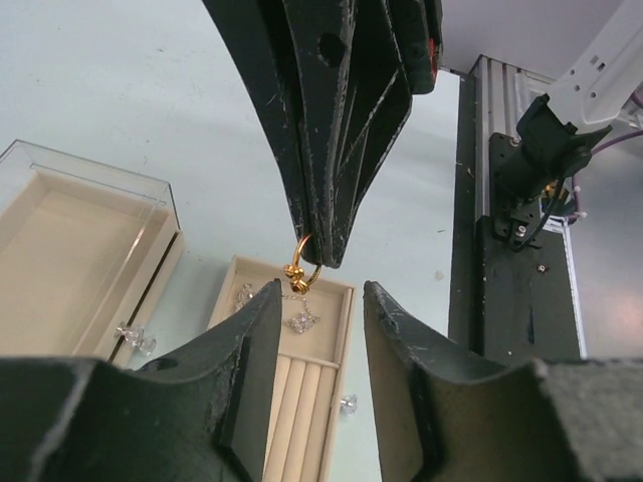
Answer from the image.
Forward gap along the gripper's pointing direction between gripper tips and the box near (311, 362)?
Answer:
about 68 millimetres
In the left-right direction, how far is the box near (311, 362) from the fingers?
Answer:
left 10 millimetres
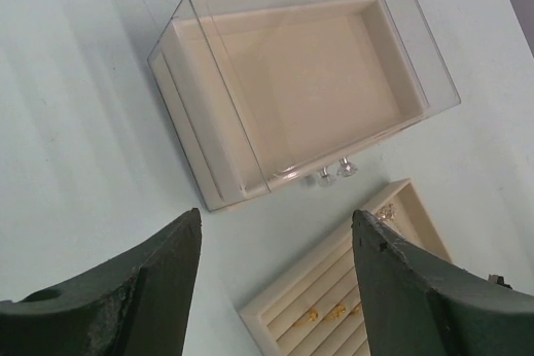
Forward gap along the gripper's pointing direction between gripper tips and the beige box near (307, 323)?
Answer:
about 36 millimetres
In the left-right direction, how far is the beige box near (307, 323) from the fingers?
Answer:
right 26 millimetres
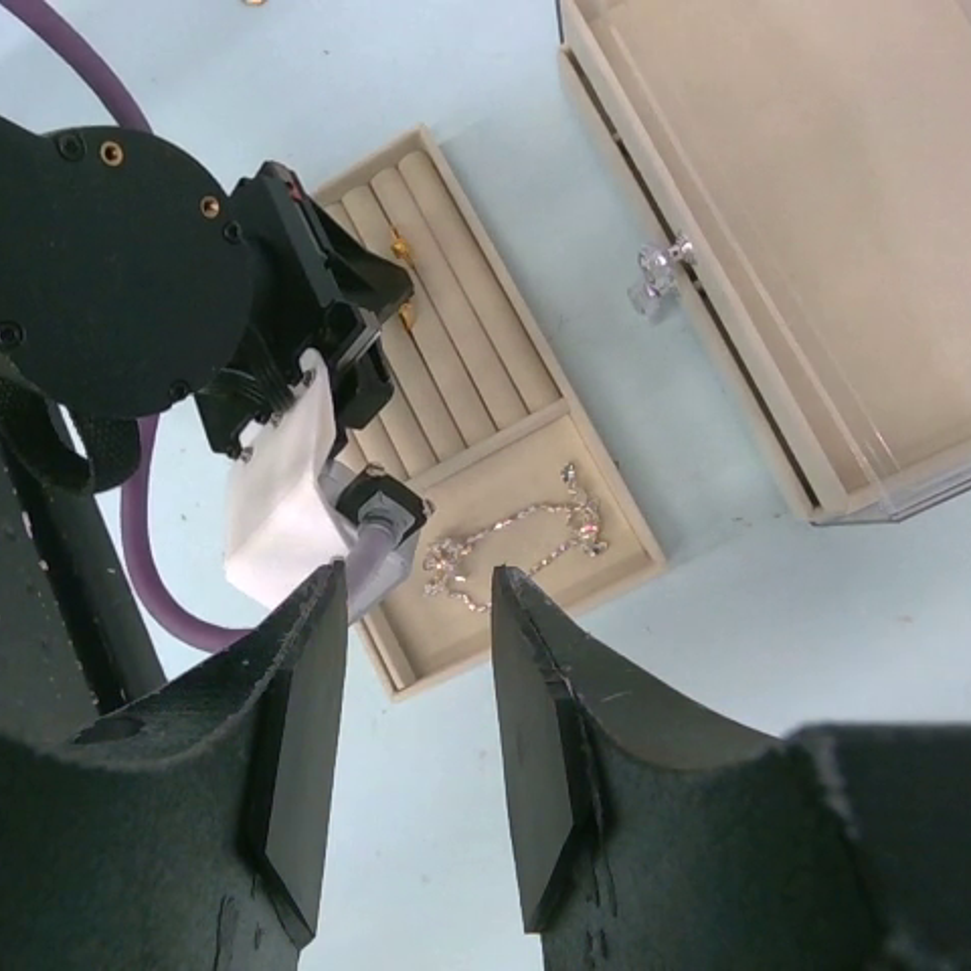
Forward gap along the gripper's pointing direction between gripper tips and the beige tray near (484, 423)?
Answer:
about 166 millimetres
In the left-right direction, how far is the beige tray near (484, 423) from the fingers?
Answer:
right 28 millimetres
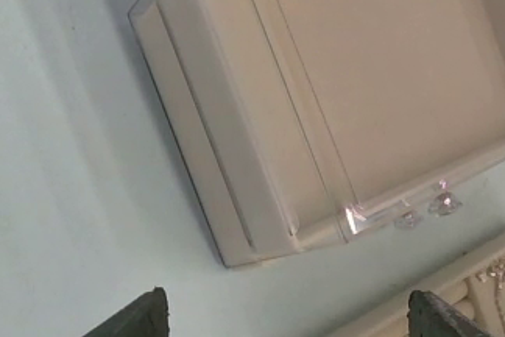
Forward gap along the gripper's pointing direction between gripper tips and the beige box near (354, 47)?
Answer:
about 199 millimetres
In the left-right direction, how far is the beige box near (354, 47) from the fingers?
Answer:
right 36 millimetres
